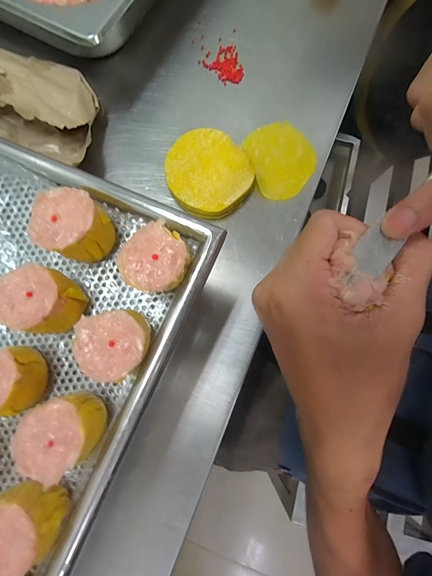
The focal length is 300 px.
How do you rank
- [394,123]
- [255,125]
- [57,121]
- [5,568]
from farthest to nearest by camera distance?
1. [255,125]
2. [394,123]
3. [57,121]
4. [5,568]

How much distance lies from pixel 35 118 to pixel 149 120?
0.326 ft

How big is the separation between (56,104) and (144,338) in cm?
22.9

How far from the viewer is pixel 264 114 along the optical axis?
670 mm

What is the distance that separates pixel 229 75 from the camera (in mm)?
306

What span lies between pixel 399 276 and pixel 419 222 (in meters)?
0.028

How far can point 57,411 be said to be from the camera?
14.5cm

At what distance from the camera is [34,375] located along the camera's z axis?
161 millimetres

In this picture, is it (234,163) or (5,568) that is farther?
(234,163)

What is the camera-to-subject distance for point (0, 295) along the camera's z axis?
159mm

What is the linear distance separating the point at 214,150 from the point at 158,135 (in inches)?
2.49

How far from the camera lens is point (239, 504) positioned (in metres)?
1.060

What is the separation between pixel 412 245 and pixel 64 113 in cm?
27.7

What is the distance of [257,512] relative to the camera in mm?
1064

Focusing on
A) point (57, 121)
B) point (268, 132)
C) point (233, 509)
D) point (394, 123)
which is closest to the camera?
point (57, 121)

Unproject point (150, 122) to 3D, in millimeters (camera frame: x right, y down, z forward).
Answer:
(-64, -161, 294)

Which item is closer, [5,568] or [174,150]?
[5,568]

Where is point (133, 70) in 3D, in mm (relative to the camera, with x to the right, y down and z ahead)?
(-91, -241, 335)

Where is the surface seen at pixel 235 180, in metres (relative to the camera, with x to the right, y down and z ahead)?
(0.017, -0.095, 0.267)

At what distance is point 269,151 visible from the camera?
0.291 m

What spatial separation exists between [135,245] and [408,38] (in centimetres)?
60.8

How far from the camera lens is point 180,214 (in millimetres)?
175

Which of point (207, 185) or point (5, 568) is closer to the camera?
point (5, 568)
